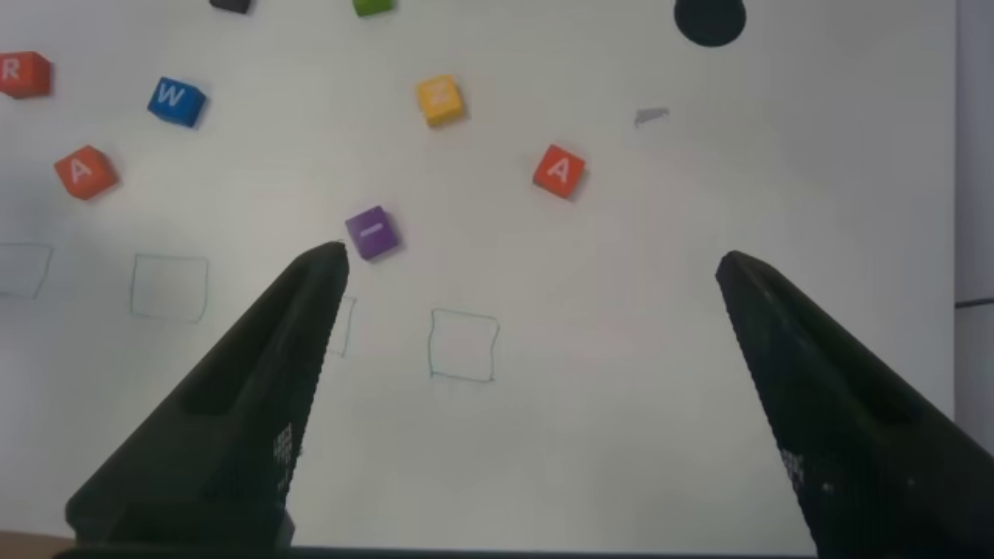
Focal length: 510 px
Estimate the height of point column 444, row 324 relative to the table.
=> 0.0 inches
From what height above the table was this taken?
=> 14.9 inches
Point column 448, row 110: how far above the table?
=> 0.7 inches
